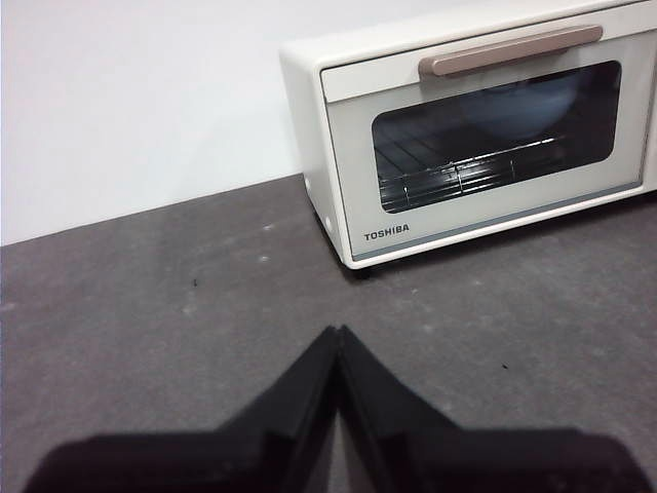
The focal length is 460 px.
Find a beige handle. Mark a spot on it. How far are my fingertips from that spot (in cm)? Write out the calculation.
Where the fingertips would meet: pixel (340, 359), depth ≈ 12.3 cm
Beige handle: pixel (559, 40), depth ≈ 33.9 cm
Forward = object depth - fingertip depth = 33.9 - 12.3 = 21.6 cm
Right of the fingertips ≈ 16.1 cm
Down from the fingertips ≈ -17.9 cm
Distance = √(forward² + right² + down²) = √(21.6² + 16.1² + (-17.9)²) = 32.3 cm
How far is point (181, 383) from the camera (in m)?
0.36
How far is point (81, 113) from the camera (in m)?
0.62
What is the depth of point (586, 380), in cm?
30.1
